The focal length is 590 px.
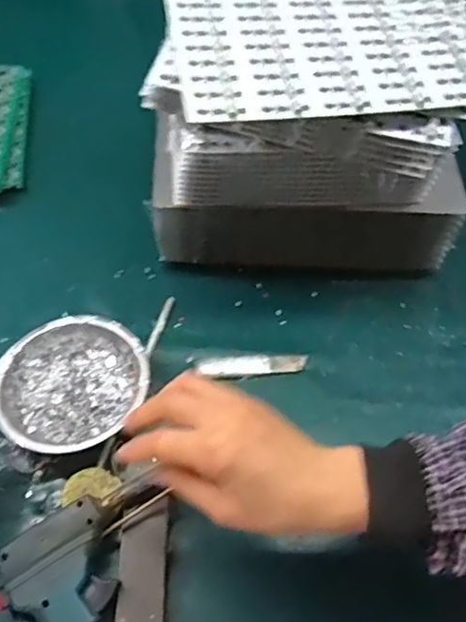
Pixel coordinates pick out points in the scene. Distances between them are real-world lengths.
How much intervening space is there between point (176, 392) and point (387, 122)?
0.834ft

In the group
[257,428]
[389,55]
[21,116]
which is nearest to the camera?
[257,428]

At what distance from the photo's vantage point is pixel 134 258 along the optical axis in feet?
2.032

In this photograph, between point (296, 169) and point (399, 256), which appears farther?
point (399, 256)

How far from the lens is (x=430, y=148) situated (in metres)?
0.452

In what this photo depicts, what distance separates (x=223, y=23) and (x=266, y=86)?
0.079m

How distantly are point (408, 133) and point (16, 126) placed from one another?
45.6cm

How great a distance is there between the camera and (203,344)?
1.864ft

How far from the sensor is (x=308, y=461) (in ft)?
1.130

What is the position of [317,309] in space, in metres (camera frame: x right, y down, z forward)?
(0.085, 0.000, 0.593)

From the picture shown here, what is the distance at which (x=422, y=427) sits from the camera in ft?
1.724

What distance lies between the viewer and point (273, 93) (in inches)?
17.55

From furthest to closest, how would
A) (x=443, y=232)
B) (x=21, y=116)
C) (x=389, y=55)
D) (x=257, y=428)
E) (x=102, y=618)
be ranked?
(x=21, y=116)
(x=443, y=232)
(x=389, y=55)
(x=102, y=618)
(x=257, y=428)

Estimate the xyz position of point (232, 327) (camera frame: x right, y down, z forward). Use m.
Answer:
(0.000, 0.017, 0.579)

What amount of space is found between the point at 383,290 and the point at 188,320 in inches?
8.10

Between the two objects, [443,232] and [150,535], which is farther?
[443,232]

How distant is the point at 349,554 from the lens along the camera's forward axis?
1.519ft

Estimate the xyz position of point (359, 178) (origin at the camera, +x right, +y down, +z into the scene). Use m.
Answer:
(0.107, -0.110, 0.504)

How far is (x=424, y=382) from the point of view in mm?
550

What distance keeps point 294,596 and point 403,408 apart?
196mm

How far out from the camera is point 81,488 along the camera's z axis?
0.468 meters

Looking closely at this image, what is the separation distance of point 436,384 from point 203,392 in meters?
0.280

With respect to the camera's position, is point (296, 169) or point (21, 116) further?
point (21, 116)
